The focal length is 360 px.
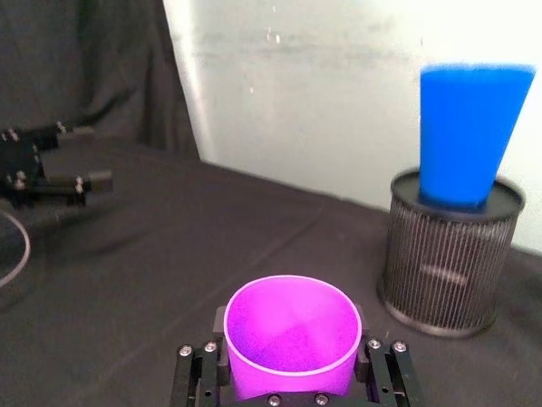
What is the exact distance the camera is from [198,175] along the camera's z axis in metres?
0.567

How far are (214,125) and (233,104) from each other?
10.6 centimetres

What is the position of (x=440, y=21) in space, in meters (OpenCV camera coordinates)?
(0.276, -0.296, 0.579)

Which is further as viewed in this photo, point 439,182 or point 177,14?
point 177,14

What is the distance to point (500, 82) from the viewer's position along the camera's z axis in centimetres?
19.6

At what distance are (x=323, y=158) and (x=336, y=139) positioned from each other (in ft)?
0.198

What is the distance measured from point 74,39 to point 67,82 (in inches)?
3.32

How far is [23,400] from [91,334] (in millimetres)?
58

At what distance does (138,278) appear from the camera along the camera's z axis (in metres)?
0.336

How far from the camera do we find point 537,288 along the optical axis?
0.296m

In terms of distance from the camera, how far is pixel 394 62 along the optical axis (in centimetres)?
64.9

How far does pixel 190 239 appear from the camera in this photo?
39.3cm

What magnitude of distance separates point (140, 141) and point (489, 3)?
2.401 feet

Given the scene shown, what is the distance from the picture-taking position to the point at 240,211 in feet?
1.471

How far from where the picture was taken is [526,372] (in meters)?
0.230

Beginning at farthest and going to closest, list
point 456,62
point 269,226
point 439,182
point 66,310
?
point 456,62 > point 269,226 > point 66,310 > point 439,182

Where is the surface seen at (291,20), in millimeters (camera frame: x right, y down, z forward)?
(42, -383, 741)

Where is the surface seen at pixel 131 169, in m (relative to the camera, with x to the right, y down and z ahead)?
(-0.239, -0.059, 0.606)

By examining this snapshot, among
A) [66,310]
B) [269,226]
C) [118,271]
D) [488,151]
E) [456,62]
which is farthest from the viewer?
[456,62]

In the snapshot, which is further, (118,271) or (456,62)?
(456,62)

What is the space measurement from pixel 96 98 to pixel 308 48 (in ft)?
1.522

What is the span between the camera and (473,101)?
204 mm
